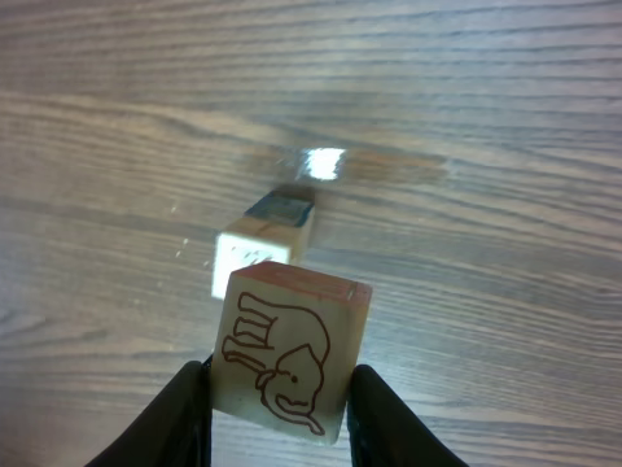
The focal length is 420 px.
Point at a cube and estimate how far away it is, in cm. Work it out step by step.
Position in the image: (296, 310)
Edges: (219, 333), (353, 366)
Size in the image = √((353 - 219)² + (366 - 333)²) = 138 px
Actual size ≈ 2.9 cm
Distance = focal length · actual size / size in the image = 420 · 2.9 / 138 = 8.8 cm
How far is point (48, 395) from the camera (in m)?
0.340
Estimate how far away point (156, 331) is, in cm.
30.2
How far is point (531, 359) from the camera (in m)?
0.254
